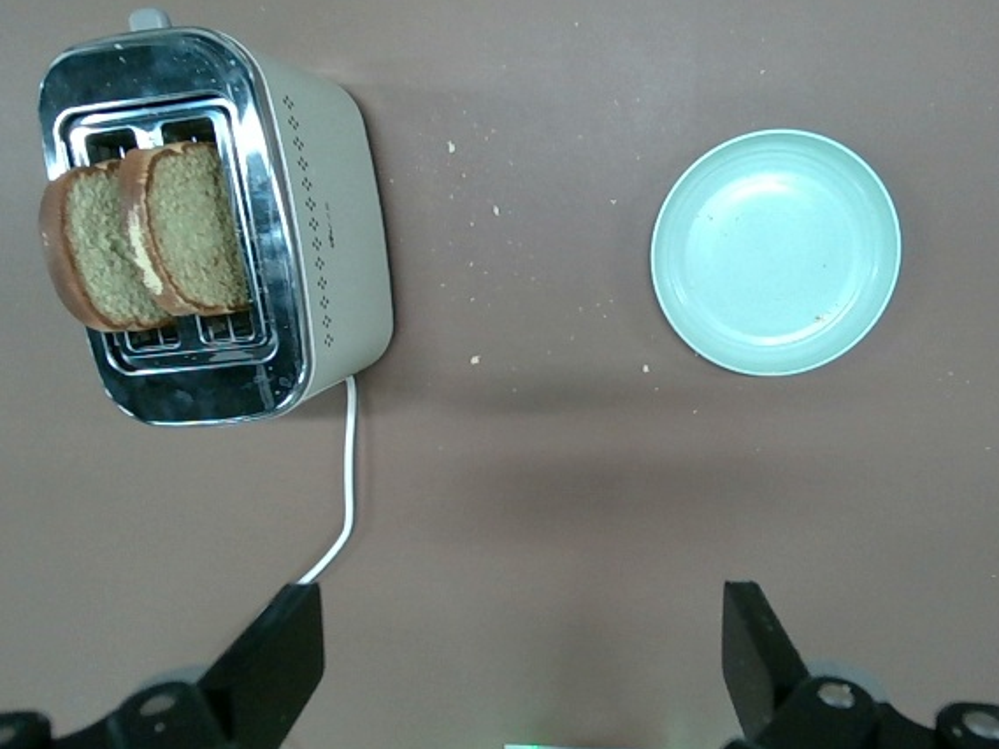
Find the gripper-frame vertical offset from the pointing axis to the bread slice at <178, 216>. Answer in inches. Up: 4.5 in.
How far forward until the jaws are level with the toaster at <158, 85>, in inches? 10.2 in.
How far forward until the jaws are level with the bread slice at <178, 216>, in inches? 9.6 in.
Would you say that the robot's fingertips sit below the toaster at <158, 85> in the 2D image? Yes.
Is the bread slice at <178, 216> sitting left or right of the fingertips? Left.
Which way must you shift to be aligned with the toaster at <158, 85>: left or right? Left.
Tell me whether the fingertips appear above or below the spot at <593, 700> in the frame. Above.
